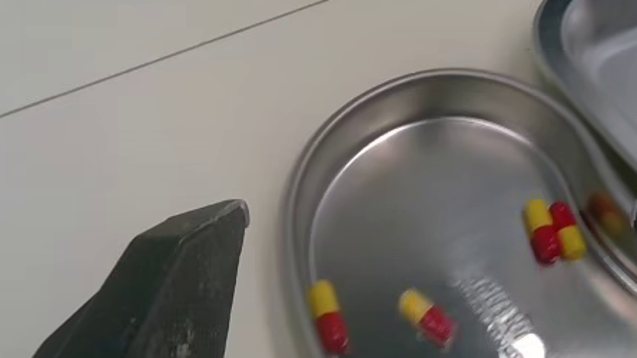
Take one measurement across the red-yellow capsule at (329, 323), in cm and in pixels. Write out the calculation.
True size ≈ 2.3 cm
Edge pixels: (316, 283), (340, 355)
Size in pixels = √((340 − 316)² + (355 − 283)²) = 76 px
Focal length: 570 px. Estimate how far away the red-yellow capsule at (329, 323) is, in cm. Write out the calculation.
Depth = focal length × true size / size in pixels = 570 × 2.3 / 76 = 17.2 cm
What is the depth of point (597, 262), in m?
0.18
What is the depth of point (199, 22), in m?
0.25
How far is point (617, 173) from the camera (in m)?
0.19
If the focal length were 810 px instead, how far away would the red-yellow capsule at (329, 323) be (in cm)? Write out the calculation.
Depth = focal length × true size / size in pixels = 810 × 2.3 / 76 = 24.5 cm
